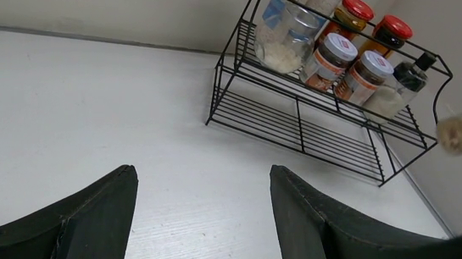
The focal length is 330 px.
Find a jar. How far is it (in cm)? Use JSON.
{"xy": [336, 52], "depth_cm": 54.6}
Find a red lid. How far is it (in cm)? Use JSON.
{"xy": [358, 8], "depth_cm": 60.4}
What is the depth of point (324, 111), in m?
0.848
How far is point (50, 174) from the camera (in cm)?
46.6
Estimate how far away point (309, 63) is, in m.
0.588
